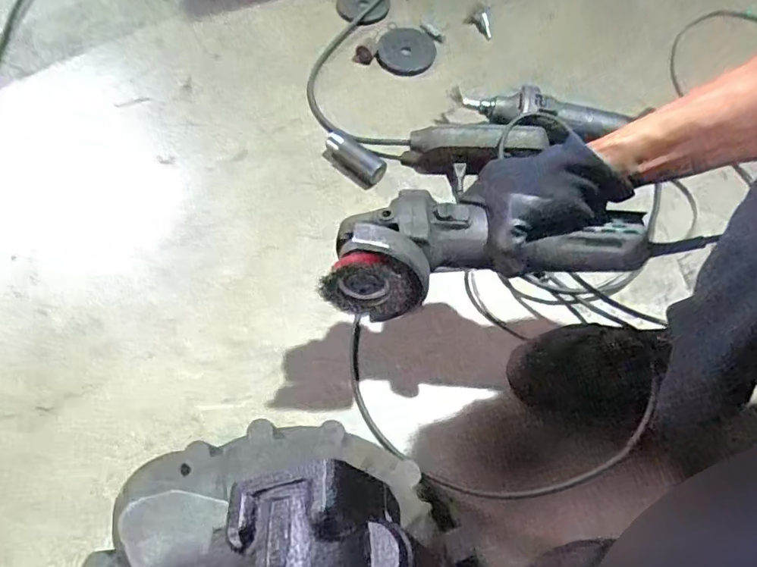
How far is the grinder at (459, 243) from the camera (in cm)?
46.4
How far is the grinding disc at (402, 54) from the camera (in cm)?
85.4
